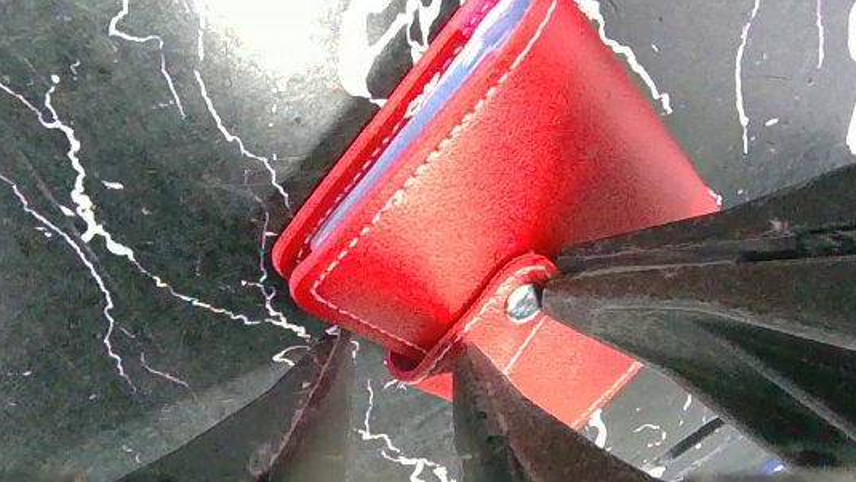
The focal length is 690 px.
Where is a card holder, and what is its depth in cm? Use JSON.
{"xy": [517, 159], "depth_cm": 13.1}
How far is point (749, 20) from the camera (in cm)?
16.6
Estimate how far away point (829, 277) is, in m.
0.095
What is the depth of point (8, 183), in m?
0.108
